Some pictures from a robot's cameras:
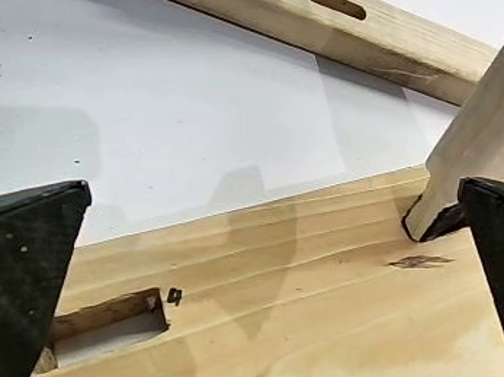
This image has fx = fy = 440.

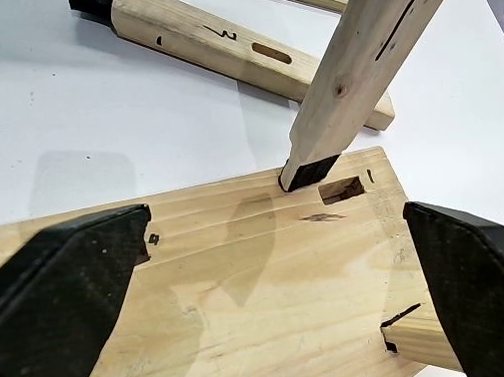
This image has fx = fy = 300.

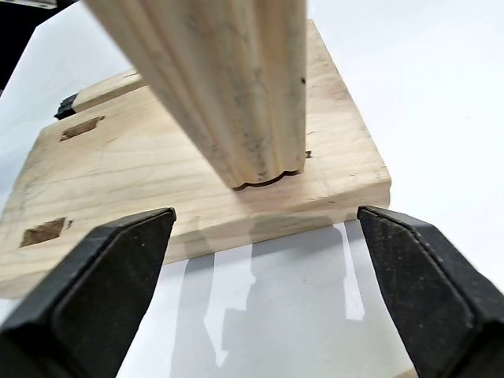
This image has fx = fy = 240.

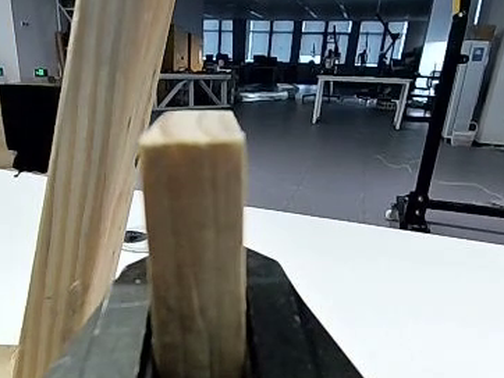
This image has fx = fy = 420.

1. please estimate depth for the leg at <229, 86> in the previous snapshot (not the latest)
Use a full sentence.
The leg at <229, 86> in the previous snapshot (not the latest) is at a depth of 65 mm.
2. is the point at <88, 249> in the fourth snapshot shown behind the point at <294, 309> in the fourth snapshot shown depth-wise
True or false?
true
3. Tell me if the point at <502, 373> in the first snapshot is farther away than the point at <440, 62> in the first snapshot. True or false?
false
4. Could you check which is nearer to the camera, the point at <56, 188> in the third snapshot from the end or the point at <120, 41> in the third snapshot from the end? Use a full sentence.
The nearer to the camera, of the point at <56, 188> in the third snapshot from the end and the point at <120, 41> in the third snapshot from the end, is the point at <56, 188> in the third snapshot from the end.
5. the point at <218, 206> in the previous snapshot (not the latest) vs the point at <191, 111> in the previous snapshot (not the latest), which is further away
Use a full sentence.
From the camera's viewpoint, the farther of the point at <218, 206> in the previous snapshot (not the latest) and the point at <191, 111> in the previous snapshot (not the latest) is the point at <218, 206> in the previous snapshot (not the latest).
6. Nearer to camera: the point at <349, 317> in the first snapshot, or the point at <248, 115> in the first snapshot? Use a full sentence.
Comparing how far the point at <349, 317> in the first snapshot and the point at <248, 115> in the first snapshot are from the camera, the nearer is the point at <349, 317> in the first snapshot.
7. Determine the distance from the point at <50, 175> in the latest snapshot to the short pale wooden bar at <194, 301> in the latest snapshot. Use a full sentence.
The straight-line distance between the point at <50, 175> in the latest snapshot and the short pale wooden bar at <194, 301> in the latest snapshot is 58 mm.
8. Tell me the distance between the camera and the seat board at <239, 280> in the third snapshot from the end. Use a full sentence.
Looking through the camera, the seat board at <239, 280> in the third snapshot from the end is about 155 mm away.
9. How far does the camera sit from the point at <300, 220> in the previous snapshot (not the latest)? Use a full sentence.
The camera's distance to the point at <300, 220> in the previous snapshot (not the latest) comes out to 112 mm.
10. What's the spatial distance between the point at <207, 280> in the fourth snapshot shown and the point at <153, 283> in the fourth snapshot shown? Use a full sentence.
A straight line from the point at <207, 280> in the fourth snapshot shown to the point at <153, 283> in the fourth snapshot shown would be 8 mm long.
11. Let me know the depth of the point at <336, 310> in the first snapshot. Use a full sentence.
The distance from the camera to the point at <336, 310> in the first snapshot is 160 mm.
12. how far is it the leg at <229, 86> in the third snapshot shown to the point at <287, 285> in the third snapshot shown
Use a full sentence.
The leg at <229, 86> in the third snapshot shown and the point at <287, 285> in the third snapshot shown sit about 87 mm from each other.
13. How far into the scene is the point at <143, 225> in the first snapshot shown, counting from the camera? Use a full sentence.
The camera depth at the point at <143, 225> in the first snapshot shown is 176 mm.
